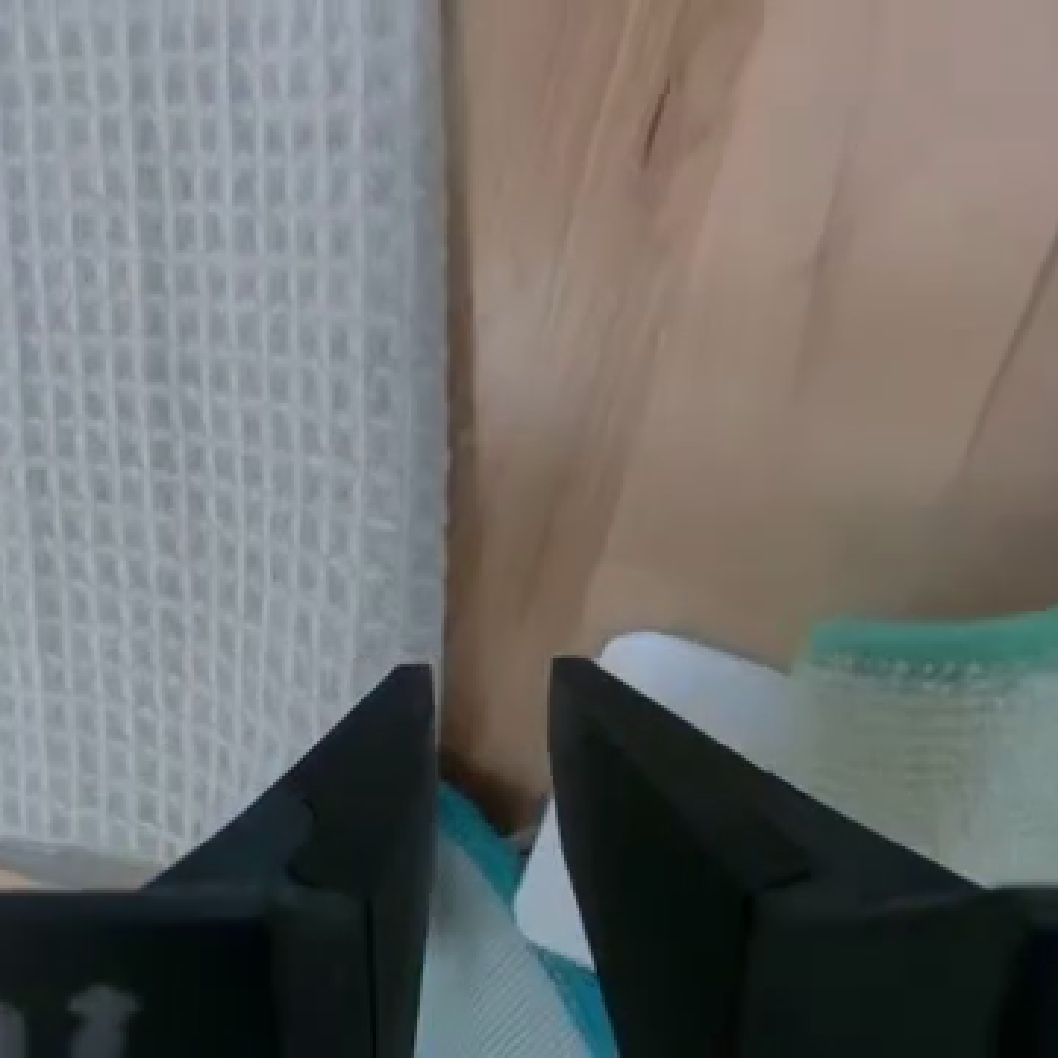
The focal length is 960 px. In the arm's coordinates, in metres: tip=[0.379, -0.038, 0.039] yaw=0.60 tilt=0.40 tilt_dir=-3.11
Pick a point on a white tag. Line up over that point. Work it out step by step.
White tag: at (683, 683)
Spot straight below the gripper: (560, 617)
Gap right in the picture ≈ 0.020 m
Gap up in the picture ≈ -0.009 m
Picture right, in the arm's axes = (cos(yaw), sin(yaw)) = (cos(0.60), sin(0.60)) = (0.825, 0.565)
Picture up, in the arm's axes = (-sin(yaw), cos(yaw)) = (-0.565, 0.825)
Move = gap right · picture right + gap up · picture up = 0.020 · (0.825, 0.565) + (-0.009) · (-0.565, 0.825) = (0.022, 0.004) m
Goal = tip + move = (0.379, -0.038) + (0.022, 0.004) = (0.401, -0.034) m
Length of the move = √(0.022² + 0.004²) = 0.022 m
Lined up before moving (within 0.02 m)? 0.022 ≥ 0.02, so no
